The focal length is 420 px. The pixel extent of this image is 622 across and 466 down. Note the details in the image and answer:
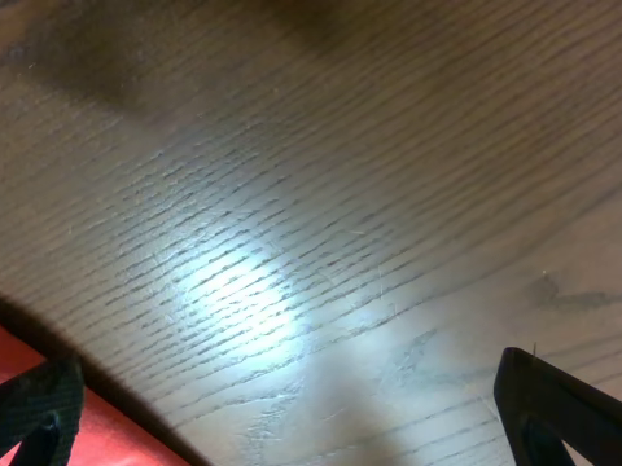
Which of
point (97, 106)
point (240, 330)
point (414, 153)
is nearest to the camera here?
point (97, 106)

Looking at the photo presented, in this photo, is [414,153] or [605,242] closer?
[414,153]

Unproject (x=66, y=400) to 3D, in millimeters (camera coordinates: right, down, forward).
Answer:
(-53, 37, 88)

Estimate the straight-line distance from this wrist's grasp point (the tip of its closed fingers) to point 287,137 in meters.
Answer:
0.093

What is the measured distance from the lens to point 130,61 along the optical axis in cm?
13.8

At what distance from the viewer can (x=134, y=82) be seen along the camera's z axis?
141 mm

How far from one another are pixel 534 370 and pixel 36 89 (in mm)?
166

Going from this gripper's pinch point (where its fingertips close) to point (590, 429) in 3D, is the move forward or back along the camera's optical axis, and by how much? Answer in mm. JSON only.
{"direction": "back", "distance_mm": 27}

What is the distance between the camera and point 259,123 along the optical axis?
0.153 meters

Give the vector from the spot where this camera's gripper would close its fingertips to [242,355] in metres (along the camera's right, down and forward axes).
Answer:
(-0.025, 0.022, 0.098)

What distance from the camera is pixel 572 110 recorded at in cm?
16.8

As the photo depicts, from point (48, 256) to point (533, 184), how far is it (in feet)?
0.655

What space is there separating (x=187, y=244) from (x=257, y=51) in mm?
78

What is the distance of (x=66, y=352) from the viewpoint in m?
0.180

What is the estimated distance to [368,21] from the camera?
145mm

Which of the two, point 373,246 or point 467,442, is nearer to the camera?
point 373,246

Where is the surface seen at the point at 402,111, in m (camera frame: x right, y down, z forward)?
(0.034, -0.045, 0.159)

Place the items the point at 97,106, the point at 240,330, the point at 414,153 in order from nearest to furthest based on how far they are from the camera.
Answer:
the point at 97,106
the point at 414,153
the point at 240,330

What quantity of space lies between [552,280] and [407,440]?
113 millimetres

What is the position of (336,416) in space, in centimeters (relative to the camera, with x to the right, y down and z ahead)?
(1.3, 9.4, 21.7)

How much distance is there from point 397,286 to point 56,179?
0.145 meters

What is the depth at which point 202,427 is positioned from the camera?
20.8 centimetres

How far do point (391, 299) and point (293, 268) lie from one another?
0.158 ft

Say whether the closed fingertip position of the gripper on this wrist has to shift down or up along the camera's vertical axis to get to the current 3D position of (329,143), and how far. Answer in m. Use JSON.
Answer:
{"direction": "up", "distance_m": 0.068}

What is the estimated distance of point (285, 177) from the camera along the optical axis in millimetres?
162

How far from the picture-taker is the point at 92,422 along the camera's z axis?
0.185 m

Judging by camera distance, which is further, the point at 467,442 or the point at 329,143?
the point at 467,442
